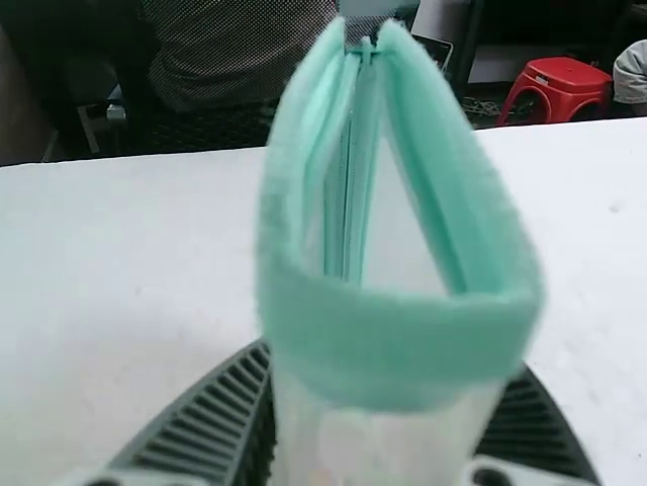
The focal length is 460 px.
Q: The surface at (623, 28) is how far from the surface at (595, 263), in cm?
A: 234.5 centimeters
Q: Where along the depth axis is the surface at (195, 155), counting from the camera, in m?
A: 0.481 meters
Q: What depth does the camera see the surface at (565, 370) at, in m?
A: 0.301 meters
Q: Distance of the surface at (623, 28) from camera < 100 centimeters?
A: Nope
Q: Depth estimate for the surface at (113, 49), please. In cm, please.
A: 68.8 centimeters
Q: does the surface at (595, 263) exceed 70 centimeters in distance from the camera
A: Nope
